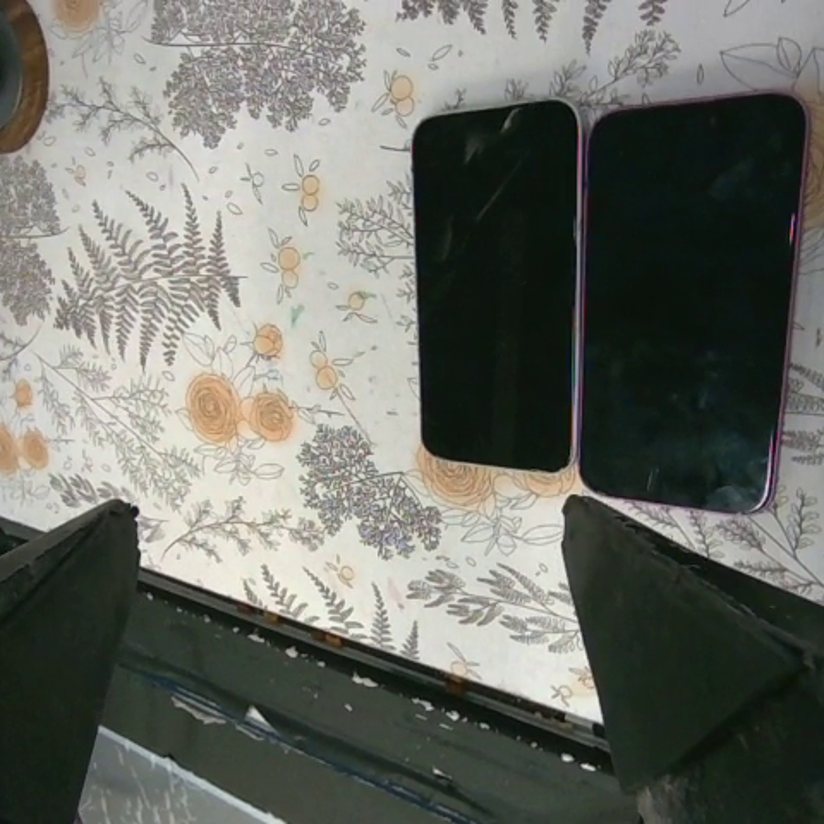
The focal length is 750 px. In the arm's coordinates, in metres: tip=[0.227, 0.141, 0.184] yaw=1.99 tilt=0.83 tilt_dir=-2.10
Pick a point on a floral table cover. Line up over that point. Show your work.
Floral table cover: at (162, 287)
Where the gripper would land: (591, 380)
Error right in the image ≈ -0.239 m
Error up in the image ≈ 0.029 m
Image right, in the arm's axes = (cos(yaw), sin(yaw)) = (cos(1.99), sin(1.99)) = (-0.407, 0.913)
Image up, in the arm's axes = (-sin(yaw), cos(yaw)) = (-0.913, -0.407)
Move = error right × image right + error up × image up = -0.239 × (-0.407, 0.913) + 0.029 × (-0.913, -0.407) = (0.071, -0.230) m
New position = tip + move = (0.227, 0.141) + (0.071, -0.230) = (0.298, -0.089) m
Length of the move = √(0.071² + (-0.230)²) = 0.241 m
Already lined up (within 0.02 m)? 0.241 ≥ 0.02, so no
